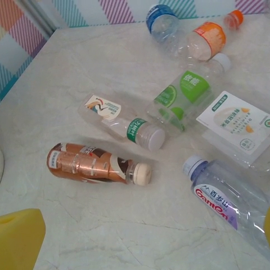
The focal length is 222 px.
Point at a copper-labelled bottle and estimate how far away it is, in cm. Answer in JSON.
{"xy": [94, 164], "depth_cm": 33.0}
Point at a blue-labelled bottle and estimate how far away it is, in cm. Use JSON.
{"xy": [164, 23], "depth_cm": 44.7}
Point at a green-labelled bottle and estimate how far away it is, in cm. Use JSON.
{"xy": [183, 93], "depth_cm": 33.3}
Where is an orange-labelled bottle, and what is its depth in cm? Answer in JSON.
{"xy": [211, 36], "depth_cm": 38.3}
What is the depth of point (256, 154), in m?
0.26
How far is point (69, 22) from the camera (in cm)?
70.2
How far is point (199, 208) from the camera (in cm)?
29.8
